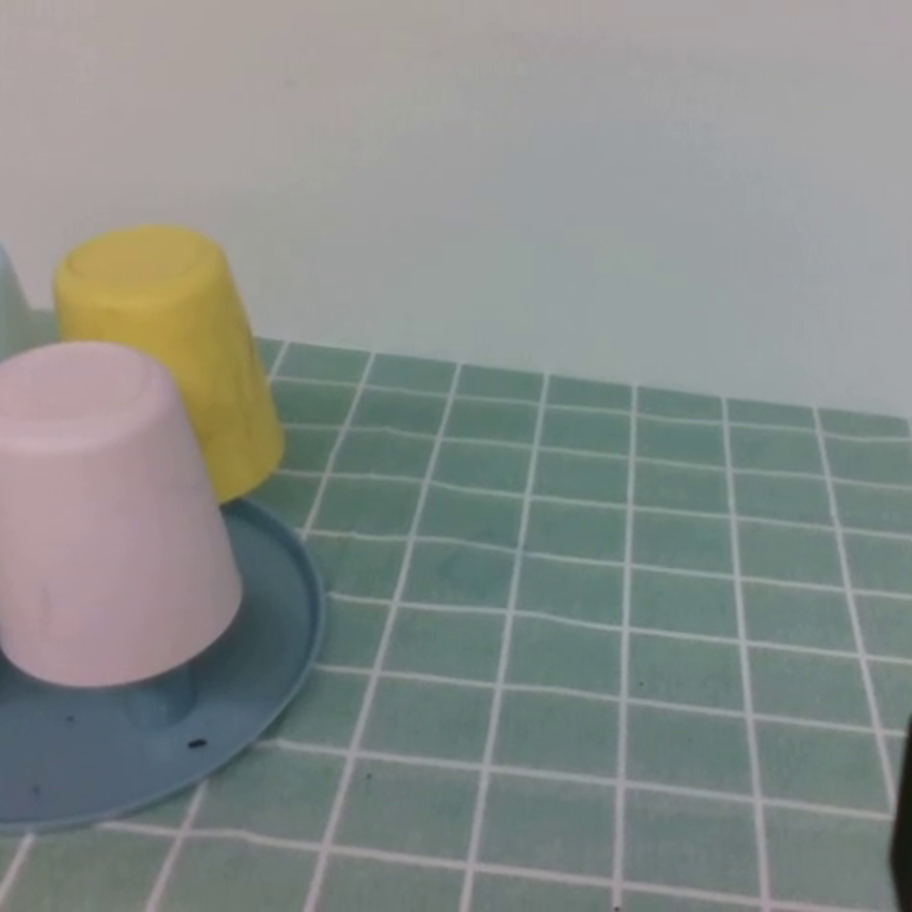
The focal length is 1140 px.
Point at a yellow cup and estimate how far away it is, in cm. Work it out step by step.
Position in the image: (151, 289)
Endpoints: (89, 239), (282, 439)
Size in pixels = sqrt((282 - 89)**2 + (439 - 239)**2) = 278 px
Actual size ~ 9.5 cm
Distance = focal length * actual size / size in pixels = 1140 * 9.5 / 278 = 39.0 cm
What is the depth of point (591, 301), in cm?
56.2
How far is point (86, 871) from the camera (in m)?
0.357
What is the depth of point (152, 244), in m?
0.389
